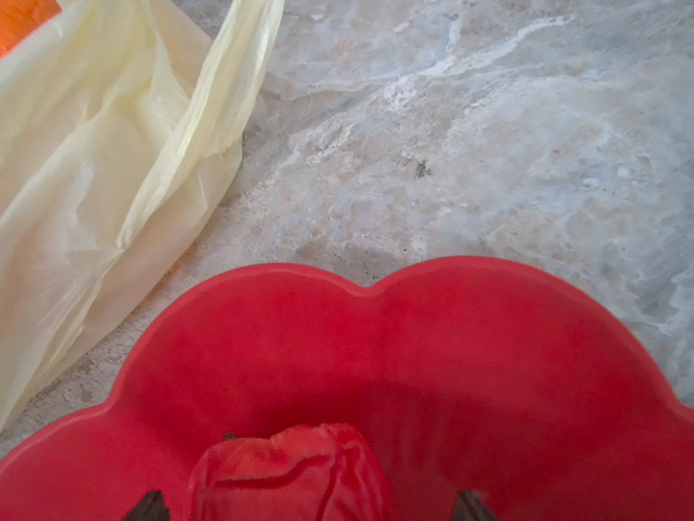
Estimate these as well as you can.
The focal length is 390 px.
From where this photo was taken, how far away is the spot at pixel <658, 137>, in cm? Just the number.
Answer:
20.9
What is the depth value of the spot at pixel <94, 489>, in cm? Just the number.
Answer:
11.5
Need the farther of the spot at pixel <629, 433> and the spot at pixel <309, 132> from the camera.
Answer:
spot at pixel <309, 132>
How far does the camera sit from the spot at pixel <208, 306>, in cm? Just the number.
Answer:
12.2
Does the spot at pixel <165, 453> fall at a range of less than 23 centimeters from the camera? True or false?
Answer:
True.
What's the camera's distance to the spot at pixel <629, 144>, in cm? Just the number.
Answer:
20.8
